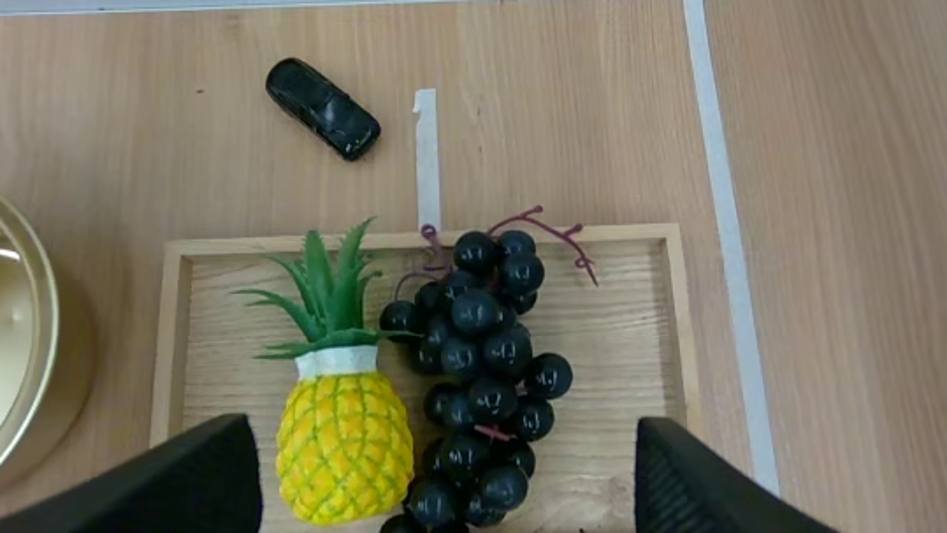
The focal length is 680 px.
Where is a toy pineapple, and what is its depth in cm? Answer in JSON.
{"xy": [345, 440], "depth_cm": 27.9}
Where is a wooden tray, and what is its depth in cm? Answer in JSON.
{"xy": [626, 338], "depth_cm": 35.2}
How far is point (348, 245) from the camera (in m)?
0.309
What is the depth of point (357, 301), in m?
0.316
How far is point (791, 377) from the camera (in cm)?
35.9
